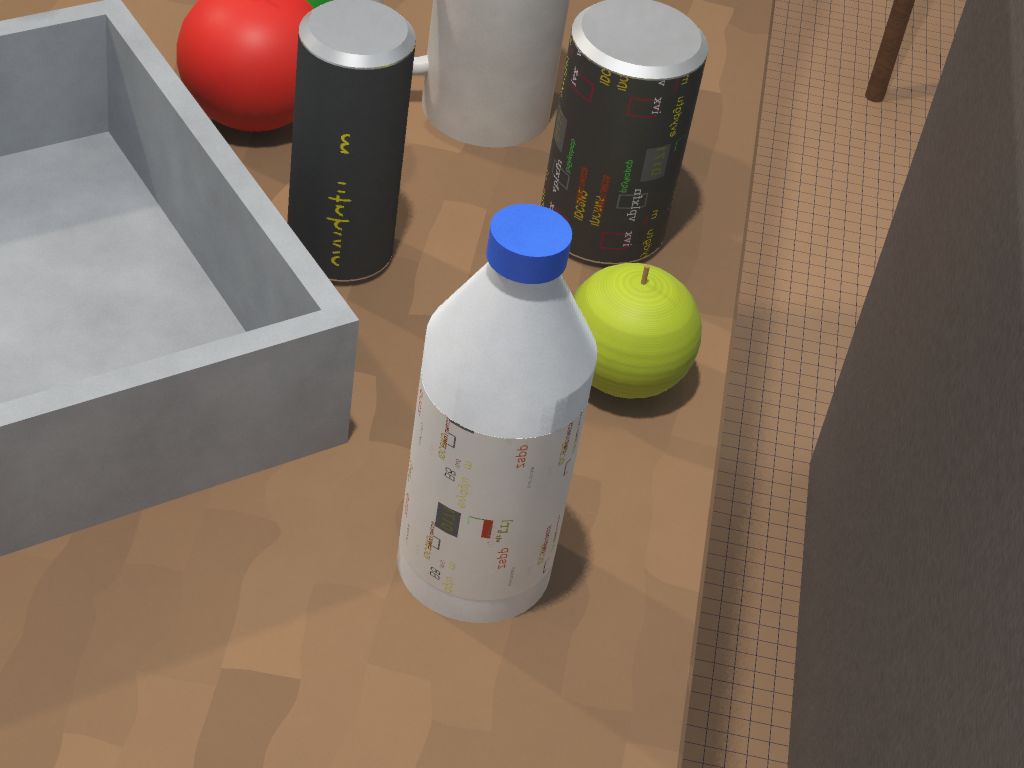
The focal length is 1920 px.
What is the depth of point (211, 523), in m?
0.82
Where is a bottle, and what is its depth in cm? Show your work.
Location: (497, 426)
Opposite edges: (417, 399), (582, 426)
Apparent span = √((582 - 417)² + (426 - 399)²) = 167 px
Actual span ≈ 6.5 cm
Distance from the camera = focal length × actual span / apparent span = 1920 × 6.5 / 167 = 74.7 cm
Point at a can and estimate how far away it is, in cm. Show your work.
Location: (623, 126)
Opposite edges: (556, 116), (685, 146)
Apparent span = √((685 - 556)² + (146 - 116)²) = 132 px
Actual span ≈ 6.5 cm
Distance from the camera = focal length × actual span / apparent span = 1920 × 6.5 / 132 = 94.5 cm
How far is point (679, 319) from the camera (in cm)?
87.6
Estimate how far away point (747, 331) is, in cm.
239.3
